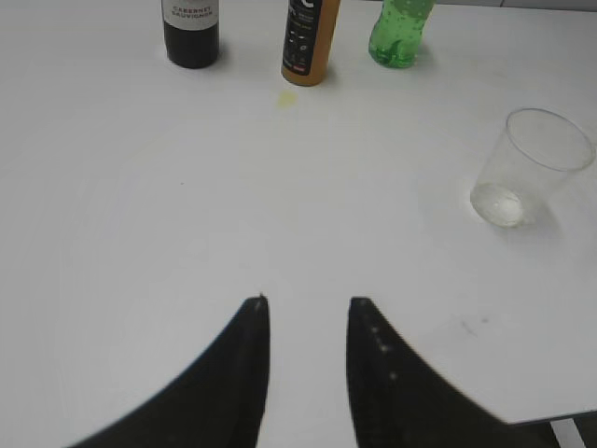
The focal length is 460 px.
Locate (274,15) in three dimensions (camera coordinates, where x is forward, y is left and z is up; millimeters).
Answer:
(614, 37, 259)

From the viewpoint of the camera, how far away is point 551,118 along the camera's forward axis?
39.8 cm

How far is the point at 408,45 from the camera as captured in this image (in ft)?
1.795

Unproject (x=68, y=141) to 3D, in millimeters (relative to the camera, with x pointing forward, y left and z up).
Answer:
(439, 222, 65)

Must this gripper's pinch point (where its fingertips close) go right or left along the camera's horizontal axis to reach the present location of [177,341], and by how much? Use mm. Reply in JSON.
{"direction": "left", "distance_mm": 92}

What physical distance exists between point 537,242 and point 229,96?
34.4cm

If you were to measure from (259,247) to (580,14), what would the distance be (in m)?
0.644

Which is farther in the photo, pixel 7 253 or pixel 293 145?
pixel 293 145

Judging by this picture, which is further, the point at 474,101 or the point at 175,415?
the point at 474,101

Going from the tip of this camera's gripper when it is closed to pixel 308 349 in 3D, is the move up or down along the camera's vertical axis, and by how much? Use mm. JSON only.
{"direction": "down", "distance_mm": 71}

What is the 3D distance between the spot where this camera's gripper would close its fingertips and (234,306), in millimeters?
243

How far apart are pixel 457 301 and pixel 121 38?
474 millimetres

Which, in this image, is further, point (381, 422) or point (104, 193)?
point (104, 193)

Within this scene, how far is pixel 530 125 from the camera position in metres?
0.405

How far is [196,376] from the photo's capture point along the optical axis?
0.081 m

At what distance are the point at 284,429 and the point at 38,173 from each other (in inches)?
12.05

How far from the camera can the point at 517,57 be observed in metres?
0.606

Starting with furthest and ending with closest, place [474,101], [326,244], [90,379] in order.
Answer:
1. [474,101]
2. [326,244]
3. [90,379]

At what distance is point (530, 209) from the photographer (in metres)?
0.418

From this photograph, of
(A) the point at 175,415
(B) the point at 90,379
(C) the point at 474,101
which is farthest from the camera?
(C) the point at 474,101

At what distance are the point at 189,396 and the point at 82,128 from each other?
1.441ft

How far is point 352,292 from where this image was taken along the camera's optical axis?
14.62 inches

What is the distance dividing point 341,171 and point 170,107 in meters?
0.194

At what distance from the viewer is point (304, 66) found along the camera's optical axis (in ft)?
1.654

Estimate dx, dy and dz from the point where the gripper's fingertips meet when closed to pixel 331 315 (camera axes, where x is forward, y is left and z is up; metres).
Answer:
(0.238, -0.021, -0.050)

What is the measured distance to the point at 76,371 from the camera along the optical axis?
1.025ft

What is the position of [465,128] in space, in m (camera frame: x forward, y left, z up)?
(0.511, -0.182, 0.090)
